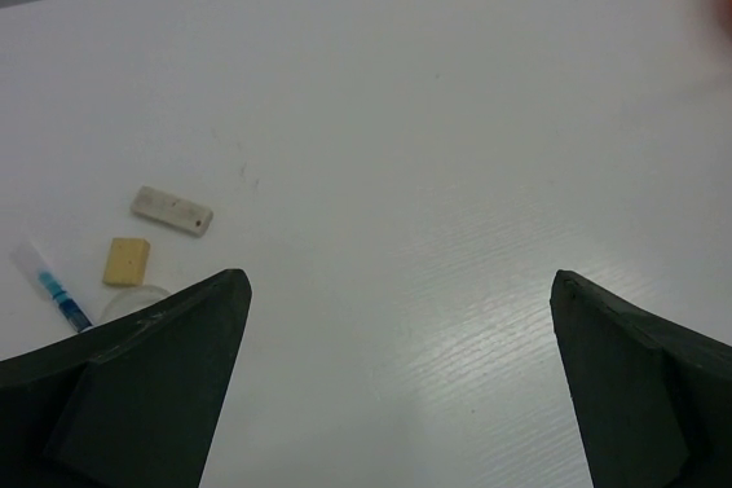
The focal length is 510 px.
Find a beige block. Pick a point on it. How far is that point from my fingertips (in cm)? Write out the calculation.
Where the fingertips would meet: at (397, 280), depth ≈ 14.9 cm
Beige block: at (127, 253), depth ≈ 34.3 cm
Forward = object depth − fingertip depth = 34.3 − 14.9 = 19.4 cm
Right of the fingertips ≈ -19.3 cm
Down from the fingertips ≈ 0.3 cm
Straight-line distance = √(forward² + right² + down²) = √(19.4² + (-19.3)² + 0.3²) = 27.4 cm
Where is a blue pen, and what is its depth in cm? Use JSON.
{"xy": [27, 256], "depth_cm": 34.6}
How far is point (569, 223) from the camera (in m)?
0.394
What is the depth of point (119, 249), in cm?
34.3
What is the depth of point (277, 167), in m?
0.389
